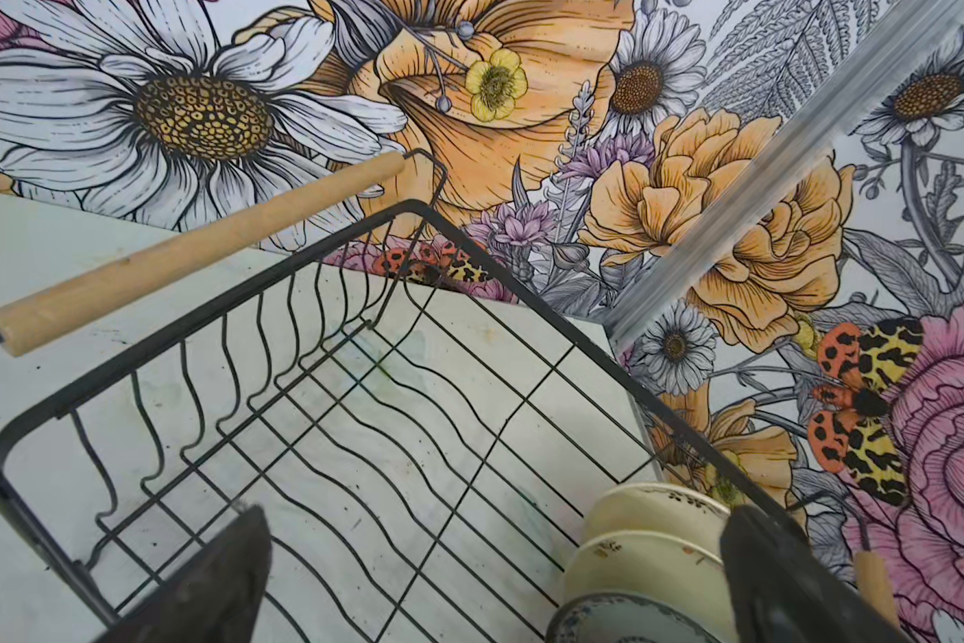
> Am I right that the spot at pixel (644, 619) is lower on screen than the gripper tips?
Yes.
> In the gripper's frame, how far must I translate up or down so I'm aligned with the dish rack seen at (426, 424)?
Move 24.3 centimeters down.
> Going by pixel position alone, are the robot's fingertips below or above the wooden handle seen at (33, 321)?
The robot's fingertips appear below the wooden handle seen at (33, 321) in the frame.
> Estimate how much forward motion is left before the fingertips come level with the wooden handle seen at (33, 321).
Estimated 9.1 centimeters.
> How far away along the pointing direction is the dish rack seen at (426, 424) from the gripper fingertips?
28.1 centimeters from the fingertips.
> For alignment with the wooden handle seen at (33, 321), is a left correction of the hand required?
Yes
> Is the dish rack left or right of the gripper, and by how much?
About 6.7 centimeters left.
